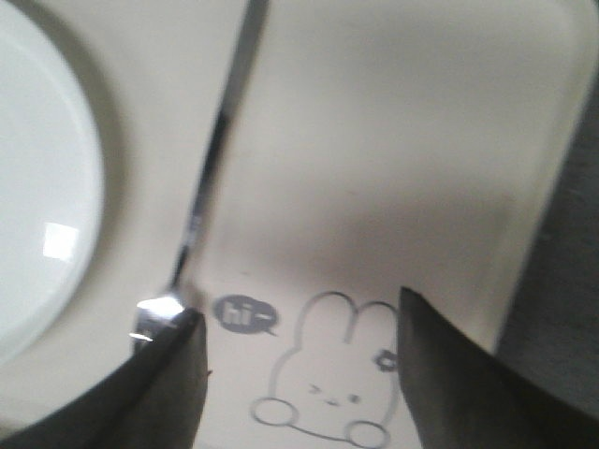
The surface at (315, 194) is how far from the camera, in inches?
about 8.4 inches

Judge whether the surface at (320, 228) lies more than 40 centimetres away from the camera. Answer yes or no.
no

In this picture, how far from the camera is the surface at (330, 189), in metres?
about 0.212 metres

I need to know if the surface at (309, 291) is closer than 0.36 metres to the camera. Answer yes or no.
yes

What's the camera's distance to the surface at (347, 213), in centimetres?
about 21.3 centimetres

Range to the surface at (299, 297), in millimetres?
about 216 millimetres

